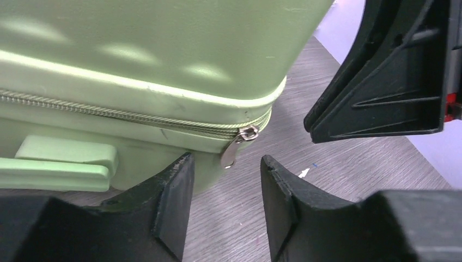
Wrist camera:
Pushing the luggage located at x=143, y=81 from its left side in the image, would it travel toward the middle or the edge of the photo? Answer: the middle
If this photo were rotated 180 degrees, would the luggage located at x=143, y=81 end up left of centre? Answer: no
